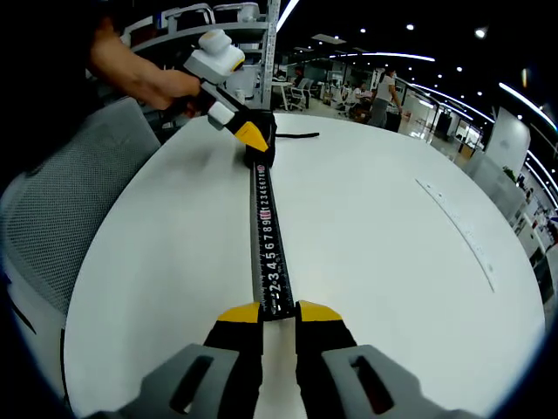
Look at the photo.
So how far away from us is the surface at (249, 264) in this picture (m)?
Around 0.161 m.
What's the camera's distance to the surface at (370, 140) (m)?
Around 0.491 m.
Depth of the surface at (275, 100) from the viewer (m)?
Around 3.810 m.
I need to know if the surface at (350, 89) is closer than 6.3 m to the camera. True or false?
True.
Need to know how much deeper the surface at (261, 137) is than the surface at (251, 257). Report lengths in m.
Around 0.077 m.
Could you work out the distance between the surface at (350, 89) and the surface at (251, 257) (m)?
Around 5.517 m.
